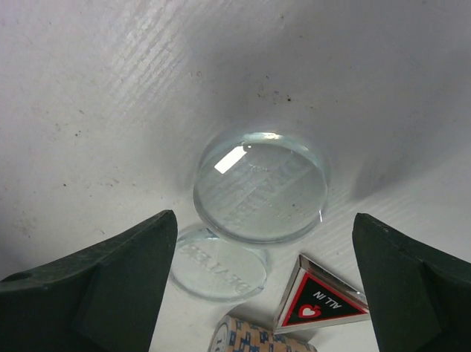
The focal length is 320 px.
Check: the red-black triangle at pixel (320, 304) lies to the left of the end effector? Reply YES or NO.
NO

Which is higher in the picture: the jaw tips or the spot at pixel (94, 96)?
the spot at pixel (94, 96)

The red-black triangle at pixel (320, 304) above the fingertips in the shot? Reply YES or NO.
NO

